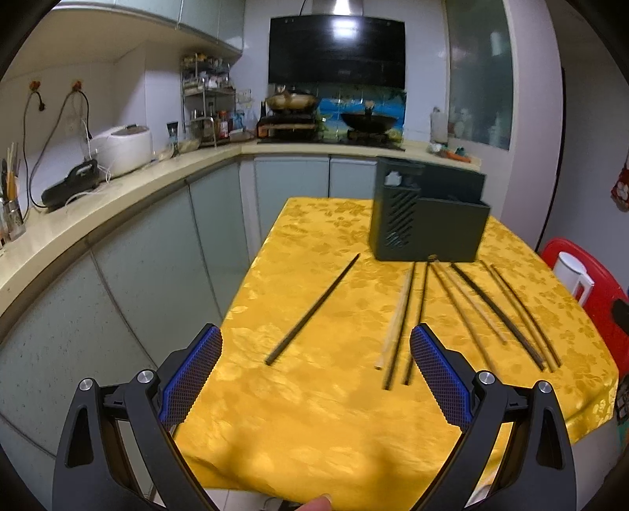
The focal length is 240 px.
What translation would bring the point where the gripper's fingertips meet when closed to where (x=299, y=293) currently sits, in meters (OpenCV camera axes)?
(-0.019, 0.008, 0.193)

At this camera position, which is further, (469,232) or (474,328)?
(469,232)

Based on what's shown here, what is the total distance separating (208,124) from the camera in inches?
42.28

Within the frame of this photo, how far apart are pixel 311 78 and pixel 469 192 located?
1302 mm

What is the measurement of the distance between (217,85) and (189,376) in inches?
64.06

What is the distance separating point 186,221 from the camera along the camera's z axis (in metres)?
0.730

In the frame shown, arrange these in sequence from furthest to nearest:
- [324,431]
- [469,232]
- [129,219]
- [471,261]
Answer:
[129,219]
[471,261]
[469,232]
[324,431]

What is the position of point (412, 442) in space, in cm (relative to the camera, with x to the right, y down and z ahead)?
(8.4, 15.4, 15.1)

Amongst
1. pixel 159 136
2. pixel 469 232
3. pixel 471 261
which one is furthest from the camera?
pixel 159 136

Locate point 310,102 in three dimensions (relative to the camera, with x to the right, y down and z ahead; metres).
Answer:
(-0.016, -0.844, 1.089)

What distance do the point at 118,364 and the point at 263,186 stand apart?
99.4 cm

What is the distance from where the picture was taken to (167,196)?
0.605m

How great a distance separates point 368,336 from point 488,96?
1.278m

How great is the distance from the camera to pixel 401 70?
105.8 cm

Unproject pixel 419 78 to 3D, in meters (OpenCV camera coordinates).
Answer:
(0.699, -1.213, 1.152)

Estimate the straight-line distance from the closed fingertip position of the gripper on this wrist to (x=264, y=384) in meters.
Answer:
0.121

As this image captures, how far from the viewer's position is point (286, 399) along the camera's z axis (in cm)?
19.4

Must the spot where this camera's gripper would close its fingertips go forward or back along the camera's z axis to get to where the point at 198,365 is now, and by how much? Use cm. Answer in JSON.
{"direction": "back", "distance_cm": 4.9}

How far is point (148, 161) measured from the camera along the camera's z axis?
789 mm

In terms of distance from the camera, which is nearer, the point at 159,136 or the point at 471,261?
the point at 471,261

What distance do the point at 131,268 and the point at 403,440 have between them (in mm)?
644

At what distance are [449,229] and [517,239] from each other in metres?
0.364

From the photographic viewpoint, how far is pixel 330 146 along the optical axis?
101.3cm

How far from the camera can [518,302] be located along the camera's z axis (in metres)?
0.290

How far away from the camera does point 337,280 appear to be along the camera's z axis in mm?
346

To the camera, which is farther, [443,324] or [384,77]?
[384,77]

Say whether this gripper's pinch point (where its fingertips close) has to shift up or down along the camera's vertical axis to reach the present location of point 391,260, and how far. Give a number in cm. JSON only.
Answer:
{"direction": "up", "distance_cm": 3.5}
